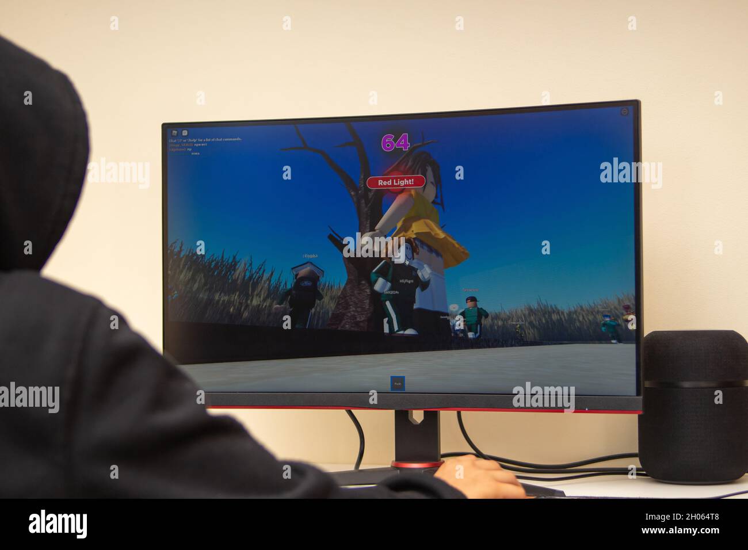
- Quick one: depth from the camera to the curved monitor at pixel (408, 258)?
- 132 centimetres or so.
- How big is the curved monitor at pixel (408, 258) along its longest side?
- Somewhere around 59 centimetres.
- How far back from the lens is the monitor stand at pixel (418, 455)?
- That's 133 centimetres.
